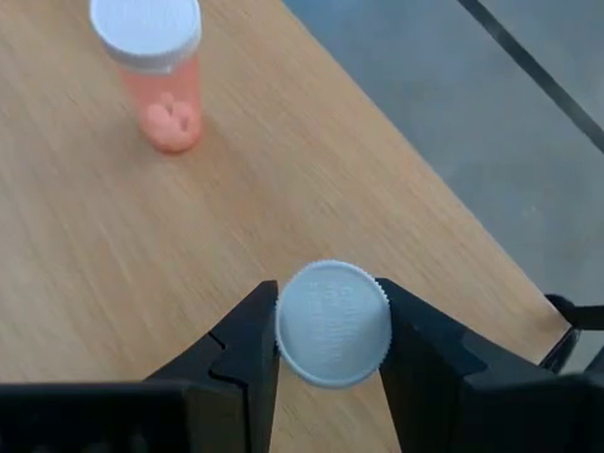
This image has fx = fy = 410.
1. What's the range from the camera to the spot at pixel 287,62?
Estimated at 17.2 centimetres.
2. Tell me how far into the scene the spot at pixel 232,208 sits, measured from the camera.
About 15.3 centimetres from the camera.
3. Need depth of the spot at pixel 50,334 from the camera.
The spot at pixel 50,334 sits about 13.1 centimetres away.
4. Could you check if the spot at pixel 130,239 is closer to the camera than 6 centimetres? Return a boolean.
False
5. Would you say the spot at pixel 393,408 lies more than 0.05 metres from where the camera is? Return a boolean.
True
